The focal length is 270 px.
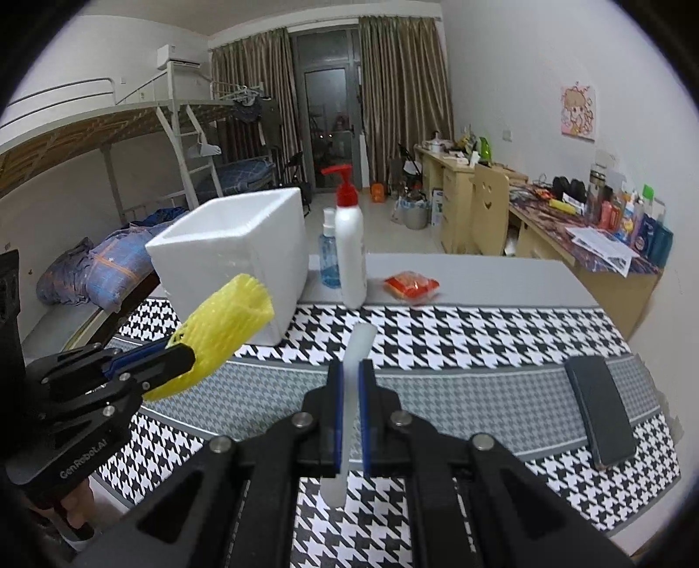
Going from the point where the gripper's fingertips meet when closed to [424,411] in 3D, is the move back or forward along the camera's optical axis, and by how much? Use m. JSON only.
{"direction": "forward", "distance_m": 0.119}

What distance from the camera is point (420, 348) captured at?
320 millimetres

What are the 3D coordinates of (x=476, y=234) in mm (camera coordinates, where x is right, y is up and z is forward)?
(630, 316, 1208)

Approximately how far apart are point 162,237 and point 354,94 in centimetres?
379.0

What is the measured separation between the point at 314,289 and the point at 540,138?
176.7cm

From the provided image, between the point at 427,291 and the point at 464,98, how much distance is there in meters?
3.174

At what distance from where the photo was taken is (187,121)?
82.65 inches

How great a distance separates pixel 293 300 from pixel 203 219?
0.199m

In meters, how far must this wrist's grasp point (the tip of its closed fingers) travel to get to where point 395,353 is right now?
0.199

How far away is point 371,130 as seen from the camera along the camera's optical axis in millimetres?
3068

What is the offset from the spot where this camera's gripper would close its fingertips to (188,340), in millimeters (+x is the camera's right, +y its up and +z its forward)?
(-99, 10, 12)

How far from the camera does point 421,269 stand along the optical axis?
0.469m

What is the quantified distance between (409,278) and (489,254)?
2.893ft

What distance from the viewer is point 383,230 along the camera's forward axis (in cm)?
248.4

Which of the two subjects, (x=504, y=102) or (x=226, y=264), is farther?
(x=504, y=102)

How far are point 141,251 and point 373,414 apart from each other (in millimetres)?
1520

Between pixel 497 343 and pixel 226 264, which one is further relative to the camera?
pixel 497 343

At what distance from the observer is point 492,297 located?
1.271 feet

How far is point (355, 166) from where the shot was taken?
11.555 ft

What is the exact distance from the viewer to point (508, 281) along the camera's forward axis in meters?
0.422

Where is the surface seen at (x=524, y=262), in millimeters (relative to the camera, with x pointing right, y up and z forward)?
(364, 74, 472)

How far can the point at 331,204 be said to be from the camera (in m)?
3.334

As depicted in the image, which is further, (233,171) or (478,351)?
(233,171)

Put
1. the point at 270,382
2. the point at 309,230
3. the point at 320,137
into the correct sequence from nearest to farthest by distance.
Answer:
the point at 270,382
the point at 309,230
the point at 320,137

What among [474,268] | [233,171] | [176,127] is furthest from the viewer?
[233,171]

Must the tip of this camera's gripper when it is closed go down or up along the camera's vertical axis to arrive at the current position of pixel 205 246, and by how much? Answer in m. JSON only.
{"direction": "up", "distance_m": 0.091}

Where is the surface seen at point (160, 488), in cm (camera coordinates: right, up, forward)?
(-4.9, -4.9, 4.2)
